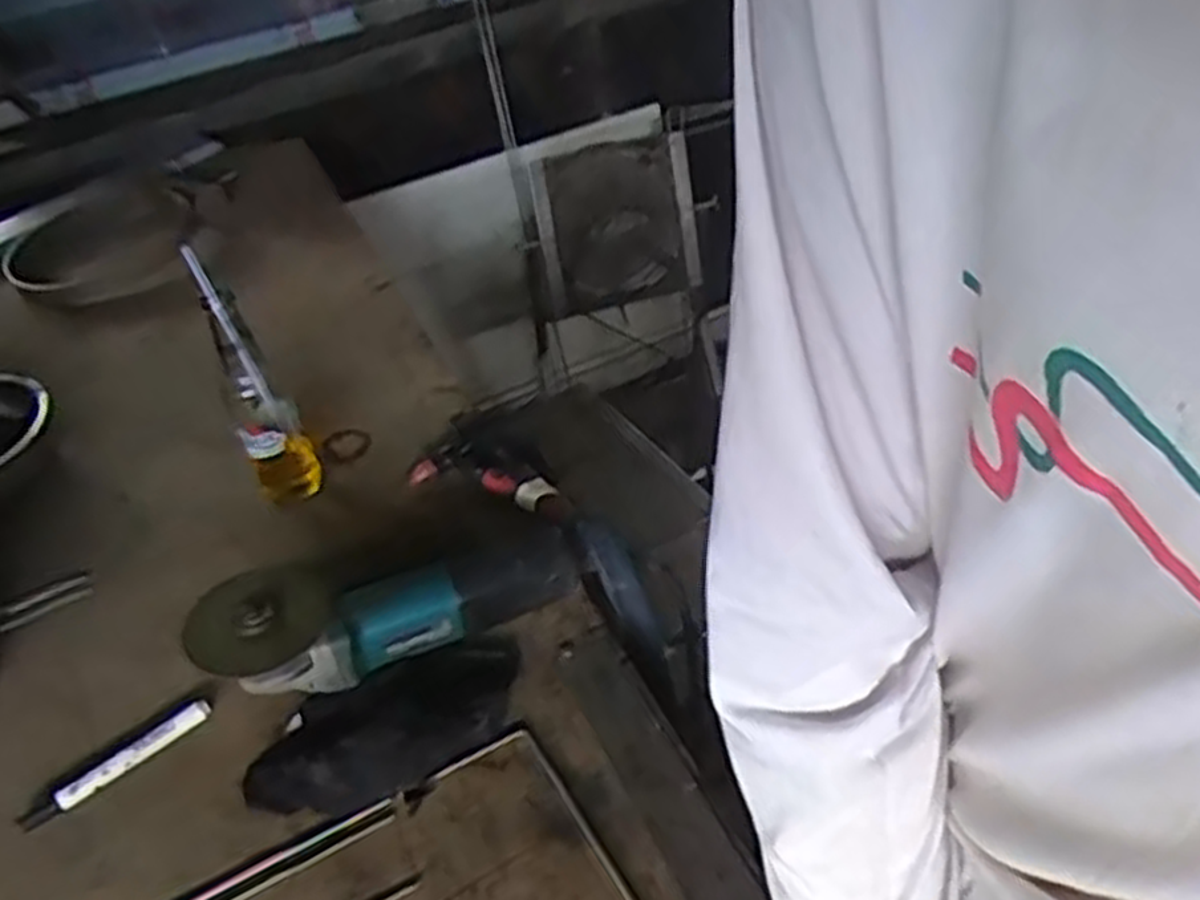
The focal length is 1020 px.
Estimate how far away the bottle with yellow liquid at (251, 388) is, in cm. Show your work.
Edge pixels: (181, 243), (305, 500)
Actual span across the line of sight ≈ 25.0 cm
Span in pixels = √((305 - 181)² + (500 - 243)²) = 285 px
Depth = focal length × actual span / span in pixels = 1020 × 25.0 / 285 = 89.5 cm
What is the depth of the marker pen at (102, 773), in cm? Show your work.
Edge pixels: (18, 825), (209, 702)
Actual span across the line of sight ≈ 16.6 cm
Span in pixels = √((209 - 18)² + (825 - 702)²) = 227 px
Depth = focal length × actual span / span in pixels = 1020 × 16.6 / 227 = 74.6 cm
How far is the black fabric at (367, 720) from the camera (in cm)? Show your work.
Edge pixels: (241, 789), (516, 677)
Actual span across the line of sight ≈ 21.3 cm
Span in pixels = √((516 - 241)² + (789 - 677)²) = 297 px
Depth = focal length × actual span / span in pixels = 1020 × 21.3 / 297 = 73.2 cm
